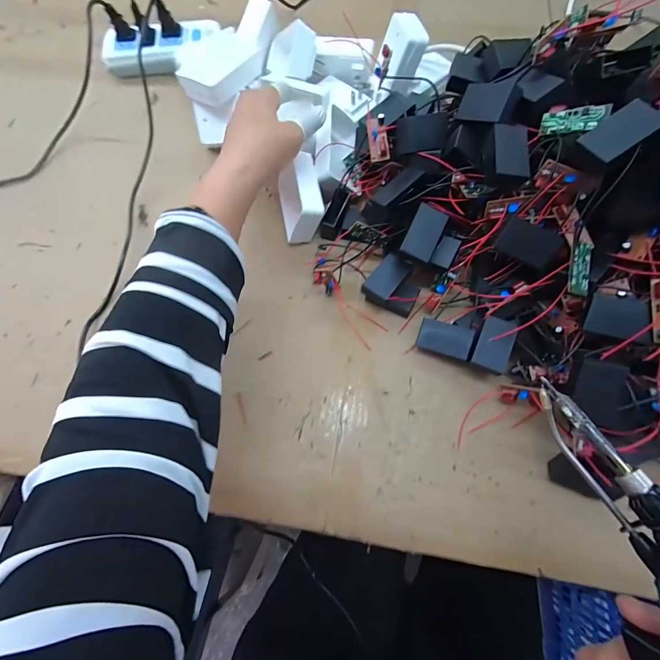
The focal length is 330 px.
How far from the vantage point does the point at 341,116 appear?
0.370 meters

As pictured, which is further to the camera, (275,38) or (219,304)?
(275,38)

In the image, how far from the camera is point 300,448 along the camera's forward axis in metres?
0.297

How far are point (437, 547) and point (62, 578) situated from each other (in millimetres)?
248

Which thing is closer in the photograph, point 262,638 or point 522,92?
point 522,92

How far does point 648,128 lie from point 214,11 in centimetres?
65.0

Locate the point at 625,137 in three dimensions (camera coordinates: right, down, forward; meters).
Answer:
(0.204, -0.133, 0.225)

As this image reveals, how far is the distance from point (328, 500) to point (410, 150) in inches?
12.86

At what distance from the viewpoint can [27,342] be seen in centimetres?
34.7

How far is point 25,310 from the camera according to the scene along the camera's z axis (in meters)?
0.360

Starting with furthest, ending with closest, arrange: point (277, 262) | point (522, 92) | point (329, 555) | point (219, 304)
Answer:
point (329, 555) → point (277, 262) → point (522, 92) → point (219, 304)

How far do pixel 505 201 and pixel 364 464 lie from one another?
26.1 centimetres

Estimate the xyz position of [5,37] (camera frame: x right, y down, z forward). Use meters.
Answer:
(-0.529, -0.476, 0.532)

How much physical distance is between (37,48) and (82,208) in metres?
0.355

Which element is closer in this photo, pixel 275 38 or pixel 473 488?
pixel 473 488

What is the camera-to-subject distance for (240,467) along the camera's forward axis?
0.293m

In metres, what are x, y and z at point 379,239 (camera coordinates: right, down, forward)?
(0.050, -0.091, 0.327)

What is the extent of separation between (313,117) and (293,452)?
1.053 feet

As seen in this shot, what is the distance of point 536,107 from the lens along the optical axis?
273 millimetres

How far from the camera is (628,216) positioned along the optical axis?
25.1 cm

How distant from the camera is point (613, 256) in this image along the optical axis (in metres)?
0.268

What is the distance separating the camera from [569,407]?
0.187m

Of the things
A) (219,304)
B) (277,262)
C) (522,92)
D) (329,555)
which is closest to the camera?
(219,304)
